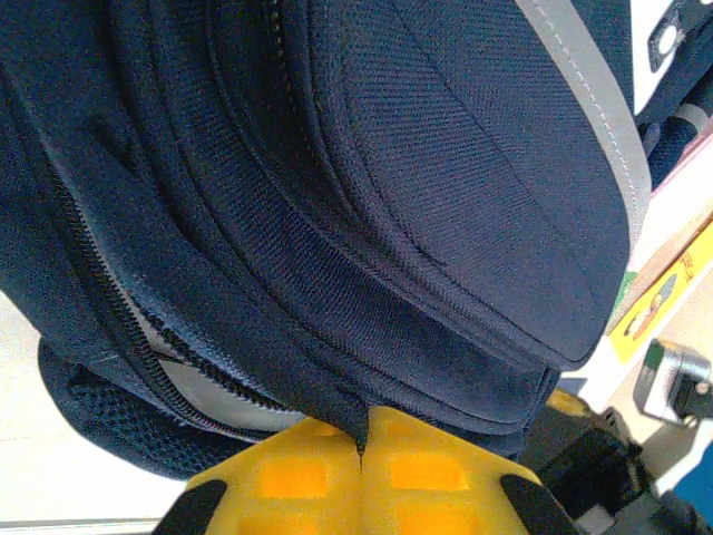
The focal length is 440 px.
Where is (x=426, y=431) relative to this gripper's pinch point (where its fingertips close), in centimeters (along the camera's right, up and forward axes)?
(1.1, 0.5, -1.5)

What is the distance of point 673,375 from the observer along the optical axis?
242mm

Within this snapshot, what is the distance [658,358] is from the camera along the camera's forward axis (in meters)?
0.249

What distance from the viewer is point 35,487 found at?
0.214 metres

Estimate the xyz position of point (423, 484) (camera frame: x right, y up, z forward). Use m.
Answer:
(0.011, -0.037, 0.073)

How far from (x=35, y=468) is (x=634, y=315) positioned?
0.596 meters

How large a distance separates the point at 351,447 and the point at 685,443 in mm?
253

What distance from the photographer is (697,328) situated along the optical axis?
0.726 meters

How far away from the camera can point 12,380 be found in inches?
7.29

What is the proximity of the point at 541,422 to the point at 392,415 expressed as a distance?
0.209 metres

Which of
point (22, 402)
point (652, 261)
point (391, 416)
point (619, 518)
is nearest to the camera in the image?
point (391, 416)

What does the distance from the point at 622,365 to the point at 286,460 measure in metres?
0.702

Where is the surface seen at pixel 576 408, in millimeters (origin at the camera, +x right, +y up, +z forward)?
(134, -88, 266)

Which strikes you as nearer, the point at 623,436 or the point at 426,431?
the point at 426,431

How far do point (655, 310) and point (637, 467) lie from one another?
0.416 metres

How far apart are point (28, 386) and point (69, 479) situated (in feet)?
0.217

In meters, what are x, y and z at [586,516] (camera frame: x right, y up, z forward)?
(0.123, -0.135, 0.232)

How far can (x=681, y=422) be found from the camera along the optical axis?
0.242 metres

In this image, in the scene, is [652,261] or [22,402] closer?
[22,402]

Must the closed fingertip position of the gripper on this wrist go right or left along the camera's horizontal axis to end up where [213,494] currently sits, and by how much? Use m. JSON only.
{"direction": "left", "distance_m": 0.022}

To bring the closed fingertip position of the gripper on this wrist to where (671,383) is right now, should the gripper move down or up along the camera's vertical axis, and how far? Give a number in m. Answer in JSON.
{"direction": "down", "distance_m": 0.032}

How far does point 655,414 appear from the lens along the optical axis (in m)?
0.247

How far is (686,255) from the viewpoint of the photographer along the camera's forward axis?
0.532 metres

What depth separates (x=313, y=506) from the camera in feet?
0.195

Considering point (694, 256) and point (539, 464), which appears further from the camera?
point (694, 256)

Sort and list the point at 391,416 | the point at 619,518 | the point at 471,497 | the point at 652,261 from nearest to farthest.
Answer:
the point at 471,497
the point at 391,416
the point at 619,518
the point at 652,261

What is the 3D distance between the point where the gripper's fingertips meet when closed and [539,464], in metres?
0.212
